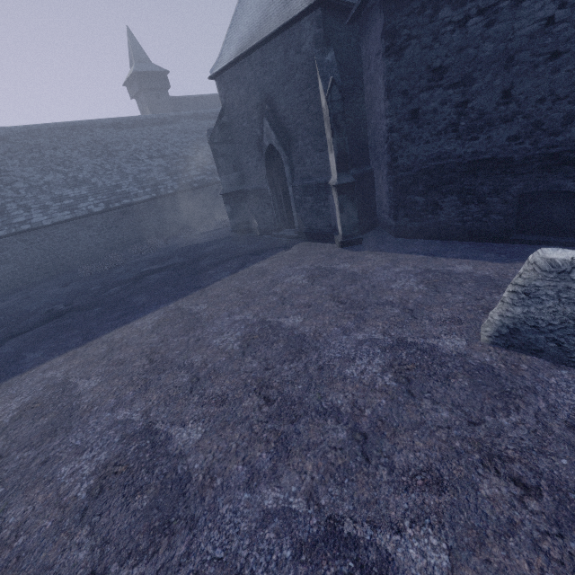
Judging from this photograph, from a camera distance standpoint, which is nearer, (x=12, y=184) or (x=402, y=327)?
(x=402, y=327)

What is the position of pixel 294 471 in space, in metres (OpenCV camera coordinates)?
(0.09, 2.33, 3.64)

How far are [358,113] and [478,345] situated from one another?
9835 mm

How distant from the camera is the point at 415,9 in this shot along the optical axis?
758 centimetres

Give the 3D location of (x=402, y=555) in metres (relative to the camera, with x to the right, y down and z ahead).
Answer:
(1.09, 2.53, 2.71)

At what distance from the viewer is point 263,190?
557 inches

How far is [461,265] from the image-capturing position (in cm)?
774

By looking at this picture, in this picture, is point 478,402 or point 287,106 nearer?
point 478,402

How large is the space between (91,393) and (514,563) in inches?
274

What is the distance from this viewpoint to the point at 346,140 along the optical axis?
374 inches

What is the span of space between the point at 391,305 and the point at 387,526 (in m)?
4.48

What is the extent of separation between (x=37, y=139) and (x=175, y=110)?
20.7 metres

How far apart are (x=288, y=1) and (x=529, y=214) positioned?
10.5 m

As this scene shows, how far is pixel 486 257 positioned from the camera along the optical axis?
786 centimetres

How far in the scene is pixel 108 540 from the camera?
11.0 ft

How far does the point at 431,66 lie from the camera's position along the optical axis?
309 inches

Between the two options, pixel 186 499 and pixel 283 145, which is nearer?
pixel 186 499

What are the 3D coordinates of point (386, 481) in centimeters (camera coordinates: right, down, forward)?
(115, 223, 332)

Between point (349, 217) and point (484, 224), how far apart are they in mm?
4116

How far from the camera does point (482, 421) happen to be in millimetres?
3717

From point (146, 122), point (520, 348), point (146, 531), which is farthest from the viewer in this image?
point (146, 122)

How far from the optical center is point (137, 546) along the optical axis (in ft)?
10.6

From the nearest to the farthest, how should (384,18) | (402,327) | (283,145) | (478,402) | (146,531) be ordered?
1. (146,531)
2. (478,402)
3. (402,327)
4. (384,18)
5. (283,145)
